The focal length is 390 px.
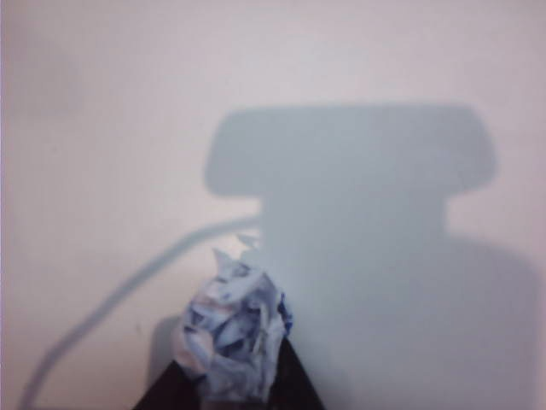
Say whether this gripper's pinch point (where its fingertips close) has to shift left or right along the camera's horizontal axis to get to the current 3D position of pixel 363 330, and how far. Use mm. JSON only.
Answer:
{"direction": "right", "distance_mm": 34}

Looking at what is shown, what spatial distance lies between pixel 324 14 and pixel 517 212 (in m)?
0.08

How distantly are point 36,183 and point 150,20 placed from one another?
0.06 metres

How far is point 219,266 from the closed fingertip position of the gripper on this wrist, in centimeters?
3.0

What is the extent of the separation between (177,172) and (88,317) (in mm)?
53

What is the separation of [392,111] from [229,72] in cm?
5.1

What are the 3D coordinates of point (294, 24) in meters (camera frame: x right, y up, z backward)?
(0.005, 0.055, -0.119)

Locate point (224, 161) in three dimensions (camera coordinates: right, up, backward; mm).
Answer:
(-16, 13, -119)

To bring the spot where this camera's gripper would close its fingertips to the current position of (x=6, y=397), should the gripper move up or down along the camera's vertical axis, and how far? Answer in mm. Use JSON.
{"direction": "down", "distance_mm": 24}

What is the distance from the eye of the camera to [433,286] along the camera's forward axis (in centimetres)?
11.3

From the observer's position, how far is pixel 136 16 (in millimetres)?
123

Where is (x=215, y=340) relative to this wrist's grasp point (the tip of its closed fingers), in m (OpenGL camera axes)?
(-0.005, 0.006, 0.006)

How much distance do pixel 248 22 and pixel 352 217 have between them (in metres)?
0.07

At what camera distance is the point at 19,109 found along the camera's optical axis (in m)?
0.12

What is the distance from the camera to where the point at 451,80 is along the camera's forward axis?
0.12m

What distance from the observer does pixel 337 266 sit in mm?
115

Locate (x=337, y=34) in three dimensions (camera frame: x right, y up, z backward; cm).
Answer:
(1.8, 5.1, -11.8)

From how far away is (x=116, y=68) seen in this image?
12.3 cm

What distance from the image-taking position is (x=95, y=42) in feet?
0.41

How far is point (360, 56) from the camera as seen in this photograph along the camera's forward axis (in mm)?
117

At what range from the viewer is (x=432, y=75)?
116 millimetres
